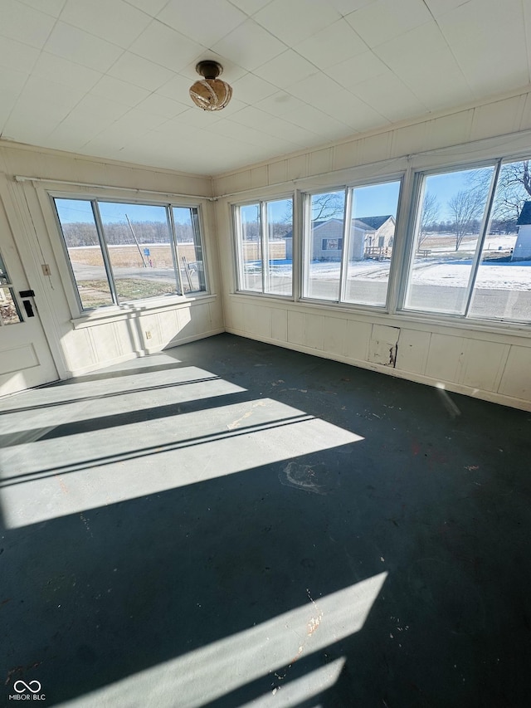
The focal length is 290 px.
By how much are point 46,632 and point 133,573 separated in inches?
14.3

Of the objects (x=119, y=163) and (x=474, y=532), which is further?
(x=119, y=163)

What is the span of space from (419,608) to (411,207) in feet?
10.6

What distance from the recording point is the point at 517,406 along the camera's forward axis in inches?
107

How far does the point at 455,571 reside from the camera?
1.41m

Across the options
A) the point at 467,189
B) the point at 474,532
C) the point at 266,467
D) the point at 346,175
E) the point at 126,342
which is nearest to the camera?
the point at 474,532

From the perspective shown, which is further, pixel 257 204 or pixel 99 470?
pixel 257 204

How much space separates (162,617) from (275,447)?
48.8 inches

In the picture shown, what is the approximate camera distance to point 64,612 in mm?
1297

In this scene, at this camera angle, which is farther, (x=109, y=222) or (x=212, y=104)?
(x=109, y=222)

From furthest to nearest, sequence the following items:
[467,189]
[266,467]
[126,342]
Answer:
[126,342], [467,189], [266,467]

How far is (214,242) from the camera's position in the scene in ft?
16.4

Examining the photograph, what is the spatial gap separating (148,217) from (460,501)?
472 cm

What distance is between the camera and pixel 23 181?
3010mm

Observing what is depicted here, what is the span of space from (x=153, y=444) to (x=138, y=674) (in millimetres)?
1453

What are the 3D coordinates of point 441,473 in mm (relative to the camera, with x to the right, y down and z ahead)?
(1234, 836, 2006)

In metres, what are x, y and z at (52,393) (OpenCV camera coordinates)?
(-2.45, 0.46, 3.29)

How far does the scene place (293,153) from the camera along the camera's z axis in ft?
11.8

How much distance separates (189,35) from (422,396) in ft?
10.8

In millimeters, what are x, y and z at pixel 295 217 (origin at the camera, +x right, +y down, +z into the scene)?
(406, -1825, 3846)

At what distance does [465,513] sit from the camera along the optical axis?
5.61ft

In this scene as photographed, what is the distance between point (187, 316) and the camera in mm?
4855

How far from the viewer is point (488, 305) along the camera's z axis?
2742 millimetres
